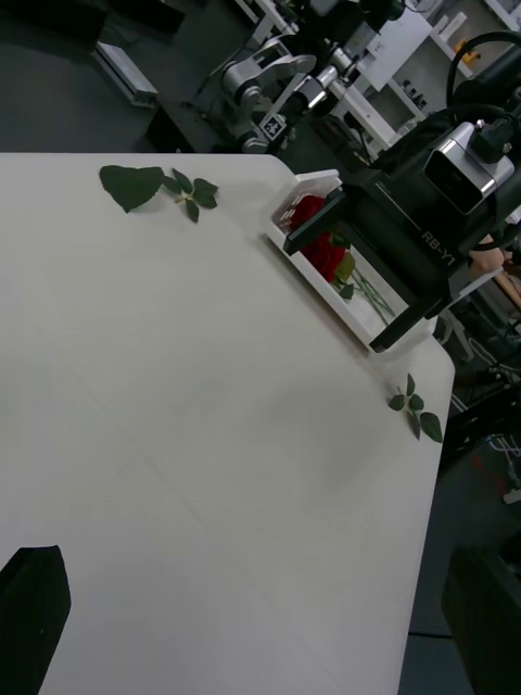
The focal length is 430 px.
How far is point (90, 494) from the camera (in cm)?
34.4
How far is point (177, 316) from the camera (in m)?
0.53
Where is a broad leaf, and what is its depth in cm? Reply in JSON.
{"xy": [129, 189], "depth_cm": 59.1}
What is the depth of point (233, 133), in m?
2.31
